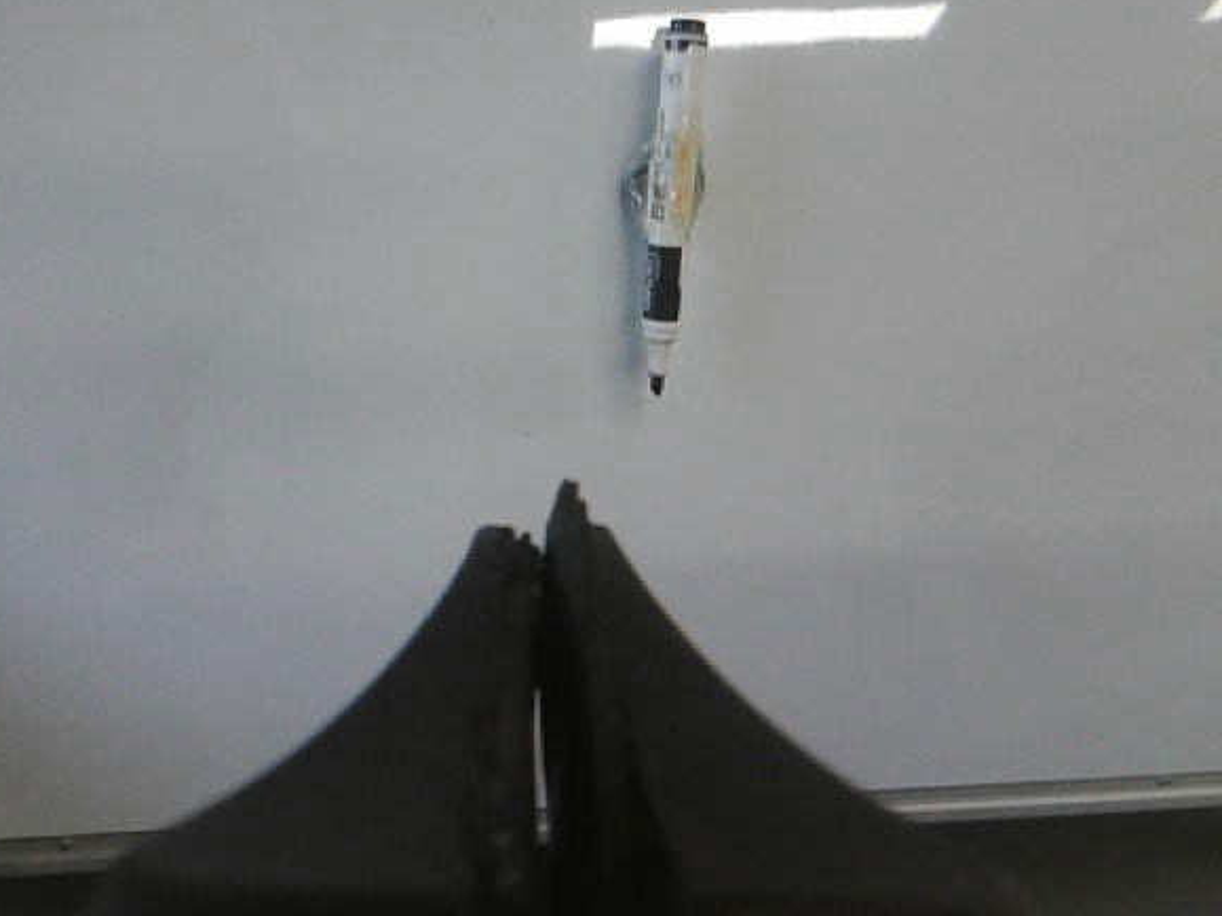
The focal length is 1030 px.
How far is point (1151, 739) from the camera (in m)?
0.46
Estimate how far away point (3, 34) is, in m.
0.38
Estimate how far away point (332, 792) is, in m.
0.07
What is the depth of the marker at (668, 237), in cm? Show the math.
Actual span ≈ 13.4 cm
Edge pixels: (659, 393), (681, 20)
Apparent span = √((681 − 659)² + (393 − 20)²) = 374 px
Depth = focal length × actual span ÷ apparent span = 1030 × 13.4 ÷ 374 = 36.9 cm
